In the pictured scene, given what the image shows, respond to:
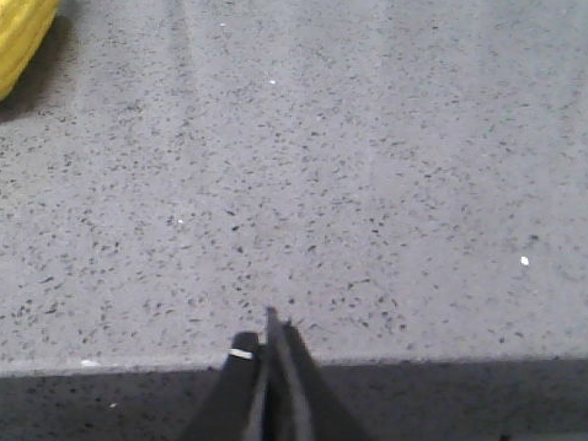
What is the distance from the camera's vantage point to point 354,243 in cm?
19.9

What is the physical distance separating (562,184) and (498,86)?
0.074 meters

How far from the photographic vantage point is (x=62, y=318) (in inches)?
6.96

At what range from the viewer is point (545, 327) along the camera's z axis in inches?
6.77

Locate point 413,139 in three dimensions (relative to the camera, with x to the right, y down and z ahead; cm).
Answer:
(4.8, -3.3, 24.7)

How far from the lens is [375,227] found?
0.673ft

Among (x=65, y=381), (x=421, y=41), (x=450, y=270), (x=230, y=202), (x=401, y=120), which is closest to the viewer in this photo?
(x=65, y=381)

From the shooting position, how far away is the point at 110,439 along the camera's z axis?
17.8 cm

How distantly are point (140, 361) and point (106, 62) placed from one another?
0.201 meters

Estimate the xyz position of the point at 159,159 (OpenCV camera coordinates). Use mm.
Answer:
(-54, -25, 241)

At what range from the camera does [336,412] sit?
0.275ft

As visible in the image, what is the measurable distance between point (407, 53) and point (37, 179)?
0.188m

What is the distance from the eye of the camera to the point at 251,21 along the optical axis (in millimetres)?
351

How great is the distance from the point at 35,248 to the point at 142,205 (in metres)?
0.039

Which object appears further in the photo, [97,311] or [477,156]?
[477,156]

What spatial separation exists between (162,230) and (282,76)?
12.1 cm

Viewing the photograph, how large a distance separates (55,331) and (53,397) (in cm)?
1.8

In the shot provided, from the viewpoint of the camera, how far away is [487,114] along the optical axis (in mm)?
259

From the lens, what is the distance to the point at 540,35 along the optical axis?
319mm

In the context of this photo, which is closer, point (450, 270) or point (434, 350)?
point (434, 350)

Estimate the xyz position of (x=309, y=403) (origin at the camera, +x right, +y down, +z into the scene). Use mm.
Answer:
(2, 26, 85)

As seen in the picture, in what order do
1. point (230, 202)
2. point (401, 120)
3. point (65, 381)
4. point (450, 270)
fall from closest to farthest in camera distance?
point (65, 381) < point (450, 270) < point (230, 202) < point (401, 120)

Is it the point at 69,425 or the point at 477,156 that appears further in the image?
the point at 477,156
